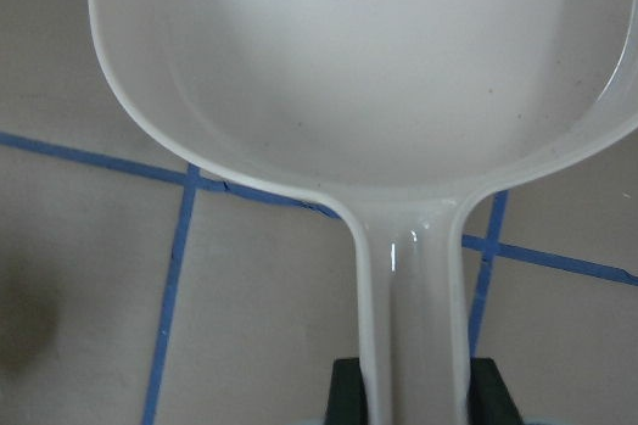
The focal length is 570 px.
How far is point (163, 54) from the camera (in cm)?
22.5
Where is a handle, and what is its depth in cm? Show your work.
Position in the image: (413, 339)
Edge pixels: (361, 343), (467, 341)
Span in the image = √((467 − 361)² + (343 − 341)²) = 106 px
Actual span ≈ 2.8 cm
Distance = focal length × actual span / span in the image = 570 × 2.8 / 106 = 15.1 cm
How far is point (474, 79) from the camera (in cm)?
23.3
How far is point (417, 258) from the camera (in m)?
0.161
